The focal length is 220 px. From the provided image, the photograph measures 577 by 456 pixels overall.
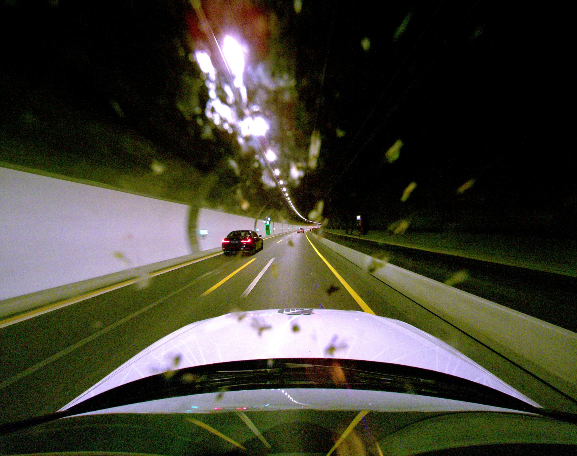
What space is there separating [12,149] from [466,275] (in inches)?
483

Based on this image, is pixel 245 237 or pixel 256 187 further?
pixel 256 187

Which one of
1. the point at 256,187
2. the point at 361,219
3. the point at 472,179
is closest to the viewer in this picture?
the point at 472,179

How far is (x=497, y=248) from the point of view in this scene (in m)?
10.4

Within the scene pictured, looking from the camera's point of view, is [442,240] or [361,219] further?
[361,219]

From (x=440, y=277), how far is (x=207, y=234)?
14887mm

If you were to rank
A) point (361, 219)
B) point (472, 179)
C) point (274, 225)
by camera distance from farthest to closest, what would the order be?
point (274, 225) > point (361, 219) > point (472, 179)

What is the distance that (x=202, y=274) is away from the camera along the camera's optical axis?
7.22 m

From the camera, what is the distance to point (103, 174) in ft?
24.0

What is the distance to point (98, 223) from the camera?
7.51m

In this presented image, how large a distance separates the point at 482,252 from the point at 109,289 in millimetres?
15288

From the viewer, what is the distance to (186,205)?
13108 millimetres

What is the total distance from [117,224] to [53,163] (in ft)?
9.80

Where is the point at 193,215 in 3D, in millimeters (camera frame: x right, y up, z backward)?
(-6541, 736, -14198)

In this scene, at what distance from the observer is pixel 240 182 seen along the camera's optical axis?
1872 cm

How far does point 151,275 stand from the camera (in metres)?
7.12

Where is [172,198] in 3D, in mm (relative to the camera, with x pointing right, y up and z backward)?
(-6389, 1466, -11525)

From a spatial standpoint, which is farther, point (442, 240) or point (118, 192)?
point (442, 240)

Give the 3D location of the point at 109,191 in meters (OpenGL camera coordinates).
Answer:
(-6.57, 1.23, -7.73)

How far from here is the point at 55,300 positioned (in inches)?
183

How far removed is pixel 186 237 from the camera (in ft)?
44.2

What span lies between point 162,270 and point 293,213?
69505 mm

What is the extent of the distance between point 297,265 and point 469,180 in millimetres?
10649
